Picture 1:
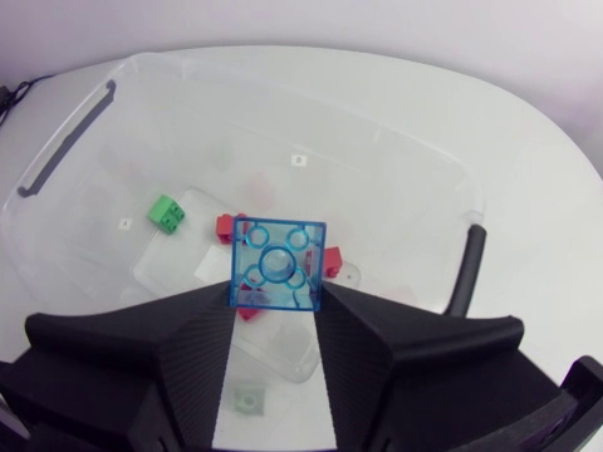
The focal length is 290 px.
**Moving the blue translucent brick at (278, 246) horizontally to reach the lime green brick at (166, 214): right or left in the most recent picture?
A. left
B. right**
A.

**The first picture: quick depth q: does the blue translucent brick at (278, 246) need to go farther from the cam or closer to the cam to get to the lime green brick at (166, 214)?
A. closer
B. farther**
B.

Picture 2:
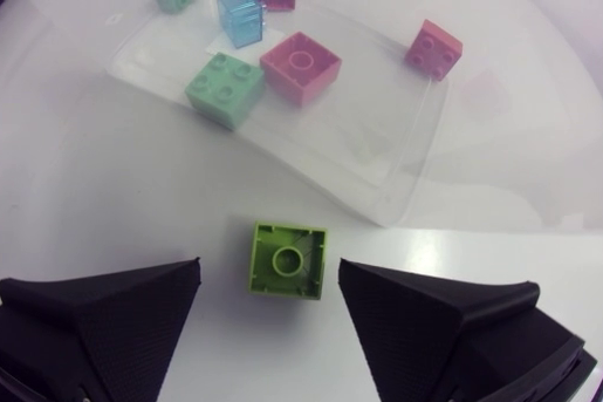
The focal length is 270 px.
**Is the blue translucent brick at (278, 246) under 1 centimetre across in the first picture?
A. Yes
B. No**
B.

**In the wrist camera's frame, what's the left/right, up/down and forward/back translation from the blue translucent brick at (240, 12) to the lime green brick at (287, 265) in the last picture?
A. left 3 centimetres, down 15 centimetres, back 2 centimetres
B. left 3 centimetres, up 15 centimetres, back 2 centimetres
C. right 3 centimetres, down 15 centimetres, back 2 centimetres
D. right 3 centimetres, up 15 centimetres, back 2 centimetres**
C.

